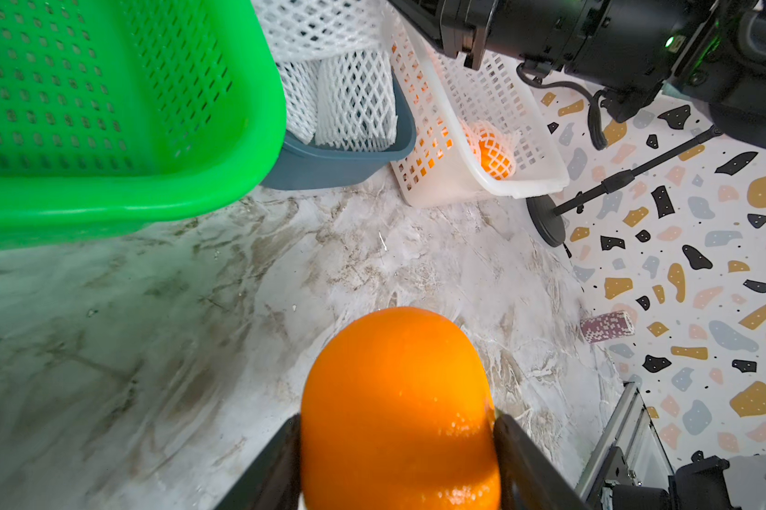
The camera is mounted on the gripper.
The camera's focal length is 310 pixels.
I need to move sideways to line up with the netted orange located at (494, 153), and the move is 11.3 cm to the right.
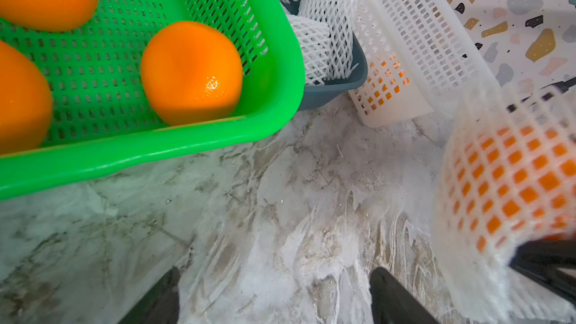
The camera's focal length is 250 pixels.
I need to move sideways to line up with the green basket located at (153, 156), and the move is 5.1 cm to the left.
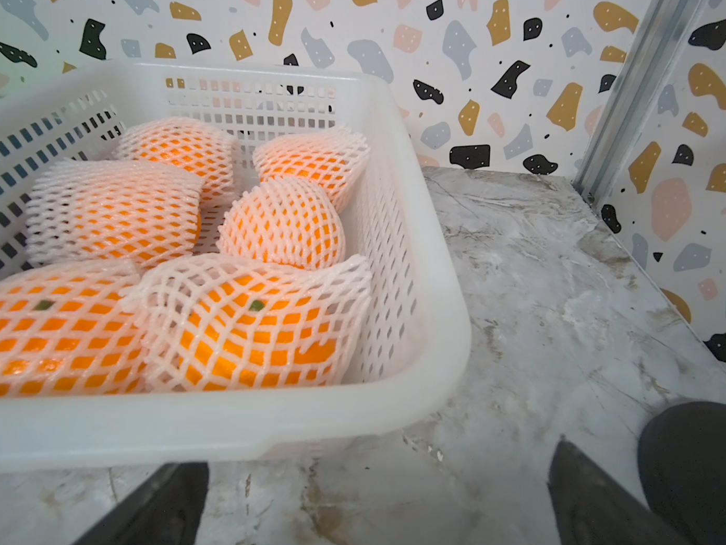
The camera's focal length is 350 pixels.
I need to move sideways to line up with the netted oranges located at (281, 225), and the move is 6.5 cm to the left.
